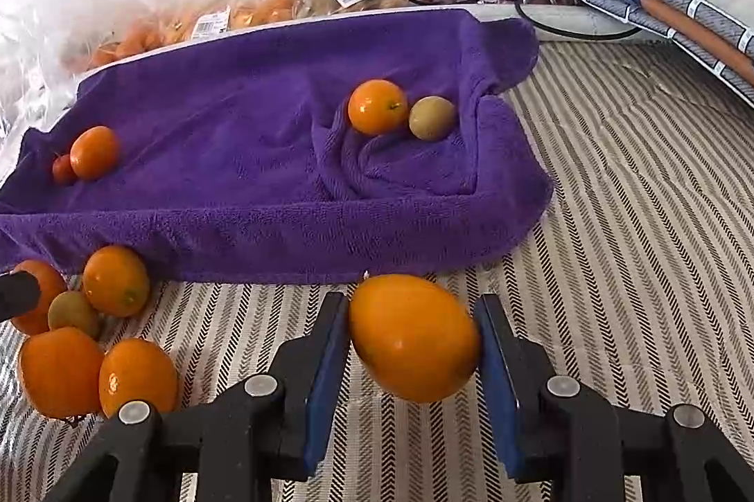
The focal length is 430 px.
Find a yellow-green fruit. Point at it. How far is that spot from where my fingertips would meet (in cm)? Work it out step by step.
Where the fingertips would meet: pixel (415, 314), depth ≈ 12.9 cm
Yellow-green fruit: pixel (432, 118), depth ≈ 21.4 cm
Forward = object depth - fingertip depth = 21.4 - 12.9 = 8.5 cm
Right of the fingertips ≈ 0.9 cm
Down from the fingertips ≈ -7.6 cm
Distance = sqrt(forward^2 + right^2 + down^2) = sqrt(8.5^2 + 0.9^2 + (-7.6)^2) = 11.4 cm
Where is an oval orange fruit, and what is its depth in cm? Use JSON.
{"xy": [414, 337], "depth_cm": 10.0}
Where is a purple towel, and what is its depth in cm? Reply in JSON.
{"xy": [238, 169], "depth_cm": 22.5}
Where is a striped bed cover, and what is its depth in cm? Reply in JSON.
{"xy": [716, 280], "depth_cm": 14.5}
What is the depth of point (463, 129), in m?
0.201
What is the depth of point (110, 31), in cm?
37.5
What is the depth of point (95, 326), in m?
0.152
